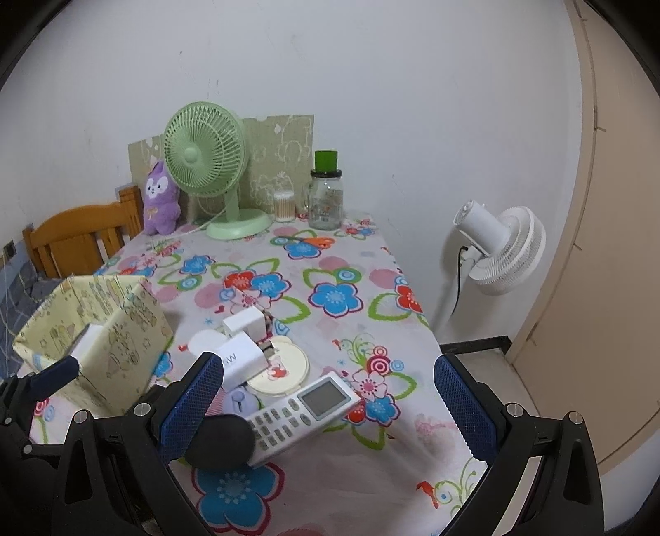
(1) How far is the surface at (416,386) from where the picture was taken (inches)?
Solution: about 9.8 inches
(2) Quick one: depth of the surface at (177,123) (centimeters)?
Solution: about 37.7 centimeters
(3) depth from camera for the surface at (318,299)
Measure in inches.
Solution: about 14.8 inches
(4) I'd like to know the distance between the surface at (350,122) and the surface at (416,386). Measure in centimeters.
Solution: about 63.2 centimeters
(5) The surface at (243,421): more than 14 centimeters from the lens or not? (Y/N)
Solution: Y
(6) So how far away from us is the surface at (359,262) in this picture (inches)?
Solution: about 18.6 inches
